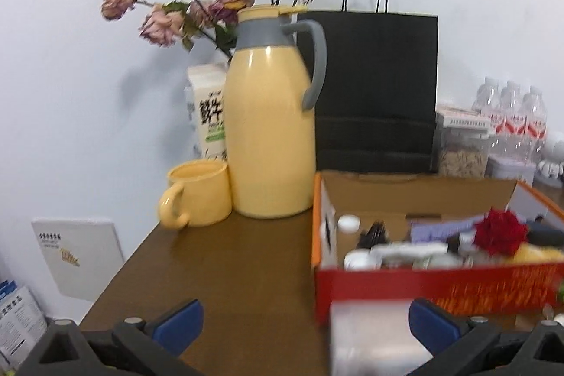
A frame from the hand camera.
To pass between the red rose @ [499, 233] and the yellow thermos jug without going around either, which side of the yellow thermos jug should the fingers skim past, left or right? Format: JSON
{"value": "right"}
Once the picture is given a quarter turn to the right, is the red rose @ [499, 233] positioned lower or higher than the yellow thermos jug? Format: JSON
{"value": "lower"}
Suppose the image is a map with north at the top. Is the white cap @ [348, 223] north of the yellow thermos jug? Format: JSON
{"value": "no"}
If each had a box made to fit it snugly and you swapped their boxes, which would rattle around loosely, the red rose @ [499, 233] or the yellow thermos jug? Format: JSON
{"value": "the red rose"}
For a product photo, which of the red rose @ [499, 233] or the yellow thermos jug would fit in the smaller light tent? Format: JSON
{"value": "the red rose"}
